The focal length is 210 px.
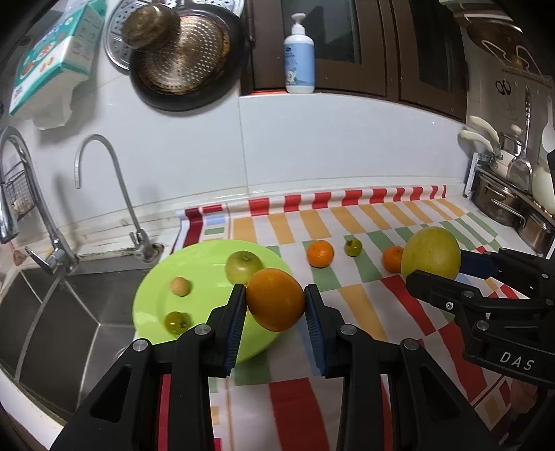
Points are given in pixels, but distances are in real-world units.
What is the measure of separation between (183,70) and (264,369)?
0.44m

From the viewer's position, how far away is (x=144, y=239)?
1.170ft

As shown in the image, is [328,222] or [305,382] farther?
[328,222]

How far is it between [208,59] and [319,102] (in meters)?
0.23

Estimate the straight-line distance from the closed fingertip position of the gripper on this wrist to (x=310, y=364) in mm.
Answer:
121

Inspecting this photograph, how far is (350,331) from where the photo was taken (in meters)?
0.08

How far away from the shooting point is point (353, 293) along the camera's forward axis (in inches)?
10.42

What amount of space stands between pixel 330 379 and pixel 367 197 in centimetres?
40.7

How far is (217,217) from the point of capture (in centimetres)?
44.1

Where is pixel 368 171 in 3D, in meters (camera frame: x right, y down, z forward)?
(0.221, -0.152, 0.453)

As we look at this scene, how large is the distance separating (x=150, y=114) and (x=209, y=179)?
0.19 meters

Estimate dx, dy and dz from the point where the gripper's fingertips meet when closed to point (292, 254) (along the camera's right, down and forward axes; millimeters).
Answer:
(28, -5, 211)

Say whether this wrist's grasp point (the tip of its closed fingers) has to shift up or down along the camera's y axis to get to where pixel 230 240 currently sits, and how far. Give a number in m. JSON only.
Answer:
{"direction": "up", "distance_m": 0.027}

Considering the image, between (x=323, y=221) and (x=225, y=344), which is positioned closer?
(x=225, y=344)

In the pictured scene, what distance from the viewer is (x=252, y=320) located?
0.762 ft

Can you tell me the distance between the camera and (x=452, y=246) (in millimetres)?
111

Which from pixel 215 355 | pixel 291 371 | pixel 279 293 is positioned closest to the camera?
pixel 215 355

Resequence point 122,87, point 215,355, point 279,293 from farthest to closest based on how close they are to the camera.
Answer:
1. point 122,87
2. point 279,293
3. point 215,355

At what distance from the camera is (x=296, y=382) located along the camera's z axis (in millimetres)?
174

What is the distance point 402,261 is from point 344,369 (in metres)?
0.10

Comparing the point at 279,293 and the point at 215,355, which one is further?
the point at 279,293

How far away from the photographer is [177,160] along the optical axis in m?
0.38

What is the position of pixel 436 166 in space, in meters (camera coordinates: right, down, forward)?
(0.471, -0.203, 0.464)

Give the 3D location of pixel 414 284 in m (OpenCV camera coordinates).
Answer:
(0.091, 0.032, 0.115)

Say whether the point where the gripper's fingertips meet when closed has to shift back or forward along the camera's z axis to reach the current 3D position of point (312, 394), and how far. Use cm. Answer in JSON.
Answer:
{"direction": "forward", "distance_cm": 3.2}

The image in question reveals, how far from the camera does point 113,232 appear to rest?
0.41 meters

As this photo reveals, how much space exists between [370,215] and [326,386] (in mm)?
362
